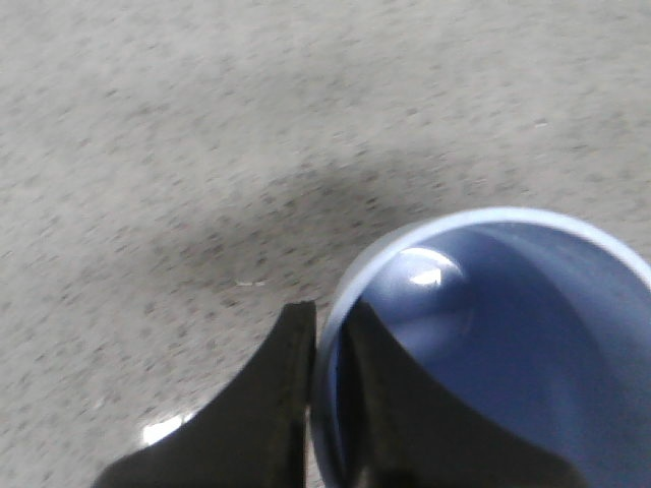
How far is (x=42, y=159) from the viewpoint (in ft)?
0.741

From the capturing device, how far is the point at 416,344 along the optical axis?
0.188 m

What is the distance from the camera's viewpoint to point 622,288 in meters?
0.123

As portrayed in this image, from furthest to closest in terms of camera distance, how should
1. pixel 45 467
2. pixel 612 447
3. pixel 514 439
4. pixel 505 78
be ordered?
pixel 505 78 → pixel 45 467 → pixel 612 447 → pixel 514 439

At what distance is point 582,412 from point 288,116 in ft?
0.549

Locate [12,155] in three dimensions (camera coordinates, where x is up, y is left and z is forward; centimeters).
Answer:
(3.0, 14.0, 22.5)

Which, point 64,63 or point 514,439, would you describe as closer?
point 514,439

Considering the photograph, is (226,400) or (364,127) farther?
(364,127)

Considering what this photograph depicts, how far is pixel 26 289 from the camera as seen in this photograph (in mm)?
220

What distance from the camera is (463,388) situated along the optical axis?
0.564 feet

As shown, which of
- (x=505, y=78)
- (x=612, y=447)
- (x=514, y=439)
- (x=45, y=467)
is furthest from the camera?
(x=505, y=78)

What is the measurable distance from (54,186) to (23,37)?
0.235 feet

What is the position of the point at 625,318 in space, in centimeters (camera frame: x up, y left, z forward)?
(-2.4, -7.4, 12.5)

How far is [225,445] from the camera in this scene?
64 mm

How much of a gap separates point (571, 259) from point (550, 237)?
0.013 meters

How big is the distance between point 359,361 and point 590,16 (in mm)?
244

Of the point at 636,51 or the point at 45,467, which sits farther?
the point at 636,51

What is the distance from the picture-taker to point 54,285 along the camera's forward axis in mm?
221

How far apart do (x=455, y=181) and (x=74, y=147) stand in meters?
0.177

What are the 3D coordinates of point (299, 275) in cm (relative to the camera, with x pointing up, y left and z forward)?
(-2.5, 1.2, 22.9)

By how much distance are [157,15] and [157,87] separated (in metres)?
0.035

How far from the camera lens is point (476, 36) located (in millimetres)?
248

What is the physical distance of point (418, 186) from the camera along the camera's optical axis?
23.8 centimetres
